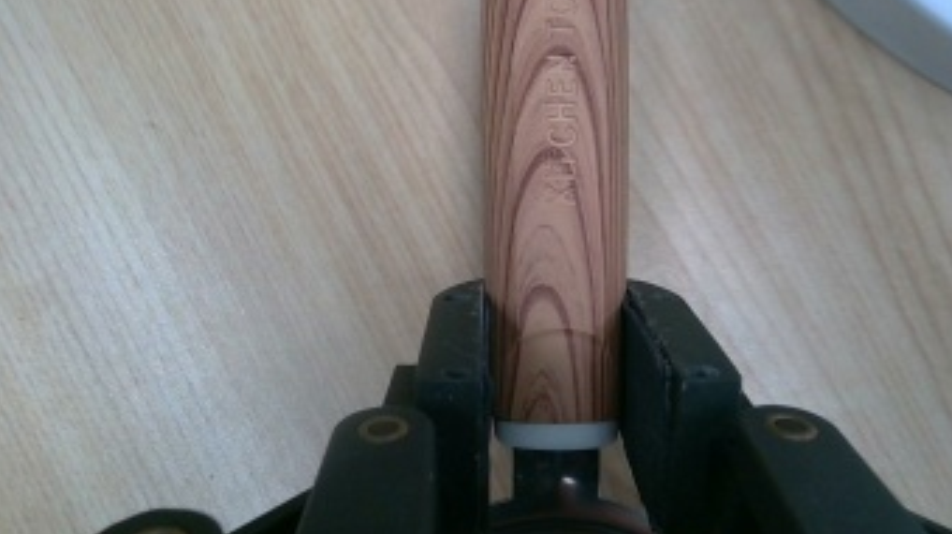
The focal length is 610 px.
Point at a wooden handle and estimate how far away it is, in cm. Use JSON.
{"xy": [554, 15], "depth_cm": 8.5}
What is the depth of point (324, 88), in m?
0.112
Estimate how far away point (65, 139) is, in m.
0.111
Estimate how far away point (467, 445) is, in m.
0.075
